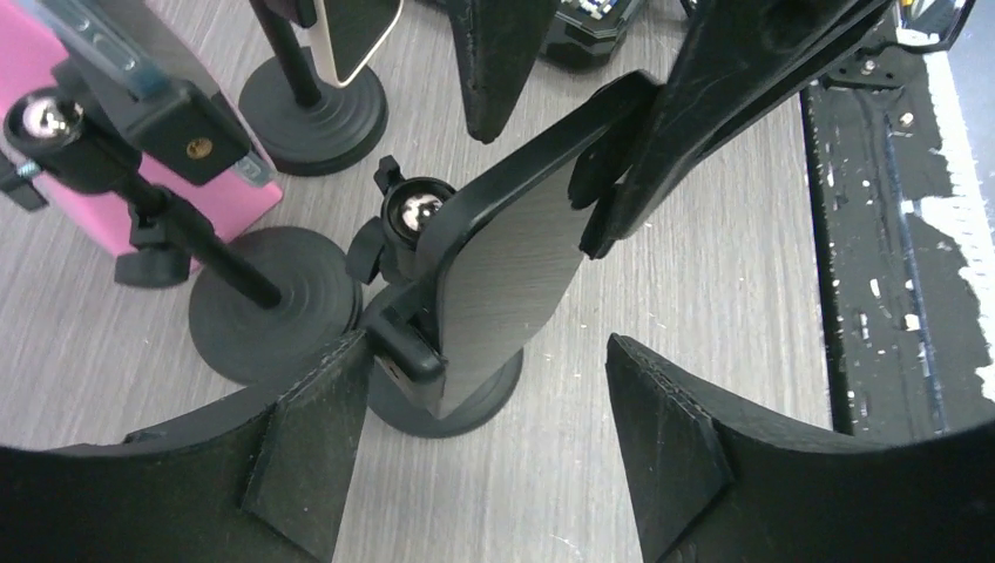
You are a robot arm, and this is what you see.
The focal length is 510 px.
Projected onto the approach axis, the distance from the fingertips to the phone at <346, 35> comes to 18.2 cm.
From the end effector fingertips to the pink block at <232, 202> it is 25.9 cm.
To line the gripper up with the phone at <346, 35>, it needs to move 7.4 cm left.
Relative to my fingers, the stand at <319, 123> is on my left.
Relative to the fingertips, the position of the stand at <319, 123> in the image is higher.
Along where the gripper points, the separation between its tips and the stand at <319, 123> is 25.3 cm.
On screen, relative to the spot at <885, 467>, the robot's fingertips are higher.
